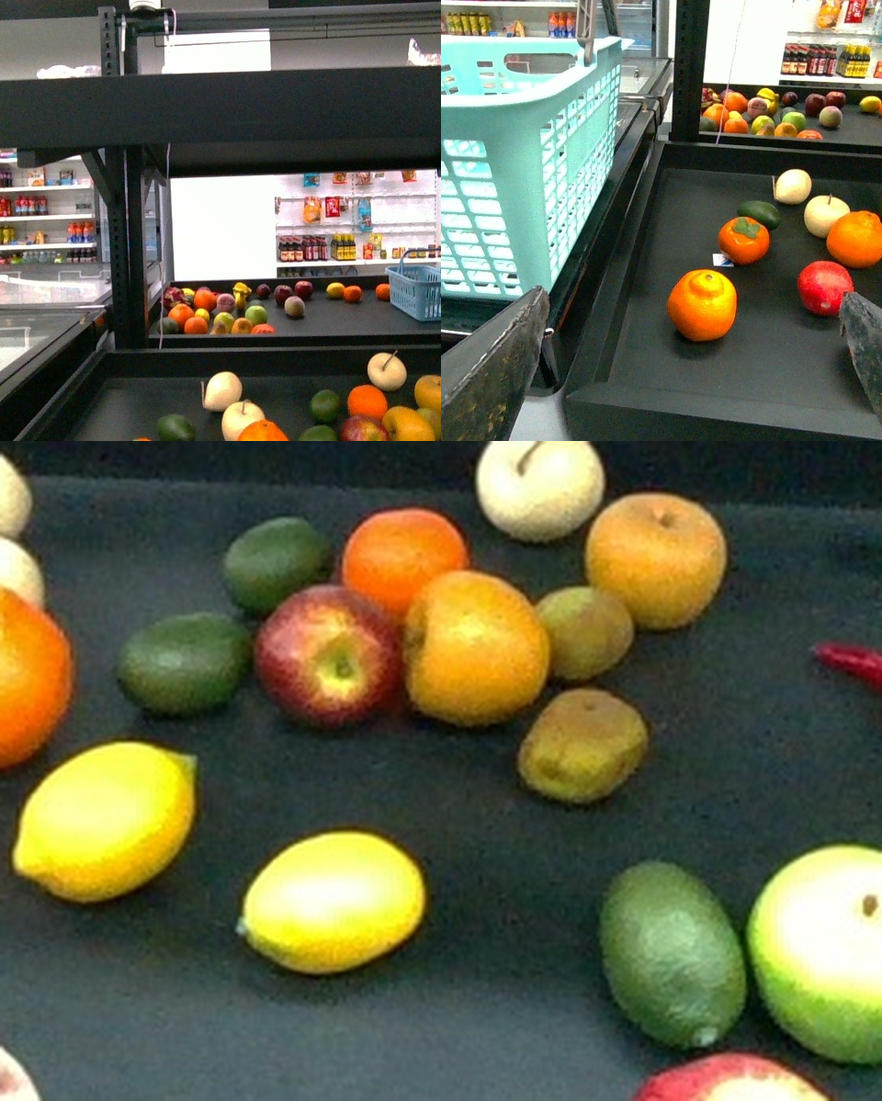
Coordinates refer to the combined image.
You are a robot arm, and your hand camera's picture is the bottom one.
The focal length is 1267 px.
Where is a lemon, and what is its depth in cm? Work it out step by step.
Location: (328, 896)
Endpoints: (242, 904), (426, 904)
Apparent size = 426 - 242 = 184 px
True size ≈ 8.9 cm
Depth = focal length · true size / apparent size = 1267 · 8.9 / 184 = 61.3 cm
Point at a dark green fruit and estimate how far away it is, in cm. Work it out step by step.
Location: (671, 956)
Endpoints: (604, 979), (736, 934)
Apparent size = √((736 - 604)² + (979 - 934)²) = 139 px
True size ≈ 6.2 cm
Depth = focal length · true size / apparent size = 1267 · 6.2 / 139 = 56.5 cm
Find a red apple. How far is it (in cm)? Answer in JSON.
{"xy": [328, 658], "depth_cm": 74.3}
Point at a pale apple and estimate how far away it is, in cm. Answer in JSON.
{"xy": [540, 480], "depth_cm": 95.2}
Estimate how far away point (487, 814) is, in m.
0.699
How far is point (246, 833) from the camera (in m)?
0.685
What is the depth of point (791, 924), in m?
0.554
